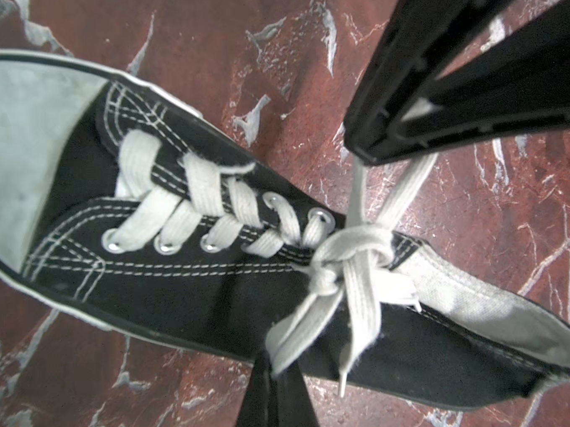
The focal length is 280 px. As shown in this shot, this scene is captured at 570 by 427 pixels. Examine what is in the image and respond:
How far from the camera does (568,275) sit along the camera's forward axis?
18.3 cm

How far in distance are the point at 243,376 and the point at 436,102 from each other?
13.7cm

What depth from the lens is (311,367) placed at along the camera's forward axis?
4.30 inches

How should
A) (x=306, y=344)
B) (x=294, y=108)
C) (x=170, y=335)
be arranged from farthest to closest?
(x=294, y=108), (x=170, y=335), (x=306, y=344)

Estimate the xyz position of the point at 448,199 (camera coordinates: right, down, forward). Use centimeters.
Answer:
(9.4, -0.8, 16.6)

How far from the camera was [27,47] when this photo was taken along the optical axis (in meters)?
0.121

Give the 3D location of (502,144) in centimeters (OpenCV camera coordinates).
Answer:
(13.1, -3.9, 17.4)

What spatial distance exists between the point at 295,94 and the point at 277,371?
12.1cm

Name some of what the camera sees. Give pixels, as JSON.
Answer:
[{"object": "white laces", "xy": [351, 253]}]

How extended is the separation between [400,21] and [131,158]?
3.24 inches

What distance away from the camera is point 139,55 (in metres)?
0.131

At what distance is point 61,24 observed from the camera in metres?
0.124

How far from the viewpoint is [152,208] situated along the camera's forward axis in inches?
3.60

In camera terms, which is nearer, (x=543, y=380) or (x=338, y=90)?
(x=543, y=380)

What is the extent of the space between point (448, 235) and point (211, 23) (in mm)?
168

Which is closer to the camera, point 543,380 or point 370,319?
point 370,319

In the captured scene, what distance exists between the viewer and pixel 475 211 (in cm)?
16.9

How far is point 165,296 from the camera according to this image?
108mm
